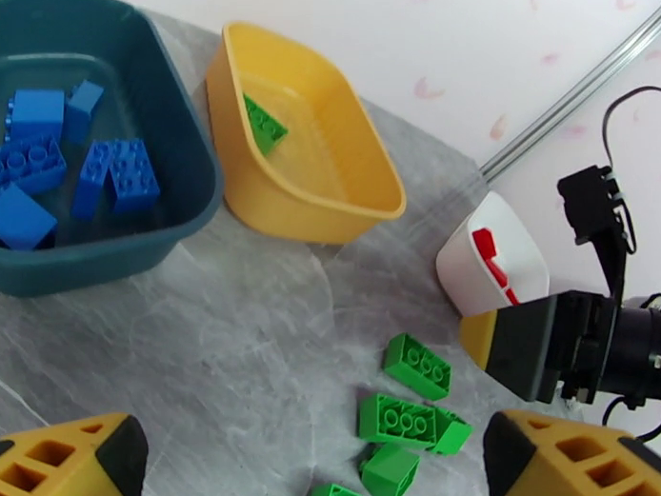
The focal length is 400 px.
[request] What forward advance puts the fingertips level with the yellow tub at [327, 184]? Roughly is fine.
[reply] 13 inches
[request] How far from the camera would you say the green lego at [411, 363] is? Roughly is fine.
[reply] 12 inches
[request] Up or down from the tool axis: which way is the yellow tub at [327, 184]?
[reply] down
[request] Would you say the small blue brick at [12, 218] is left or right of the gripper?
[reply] left
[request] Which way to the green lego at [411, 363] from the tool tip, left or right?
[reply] right
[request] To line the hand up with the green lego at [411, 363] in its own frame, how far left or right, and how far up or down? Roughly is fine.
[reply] 3 inches right / 6 inches down
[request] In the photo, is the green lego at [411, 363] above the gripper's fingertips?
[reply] yes
